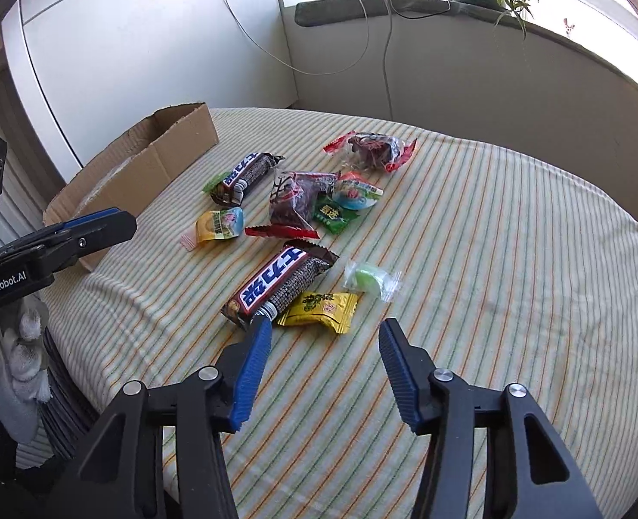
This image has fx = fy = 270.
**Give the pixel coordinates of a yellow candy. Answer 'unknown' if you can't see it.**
(320, 313)

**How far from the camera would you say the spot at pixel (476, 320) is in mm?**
137 mm.

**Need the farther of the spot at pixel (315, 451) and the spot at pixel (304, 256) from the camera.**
The spot at pixel (304, 256).

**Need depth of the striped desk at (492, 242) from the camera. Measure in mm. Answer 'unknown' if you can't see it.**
168 mm.

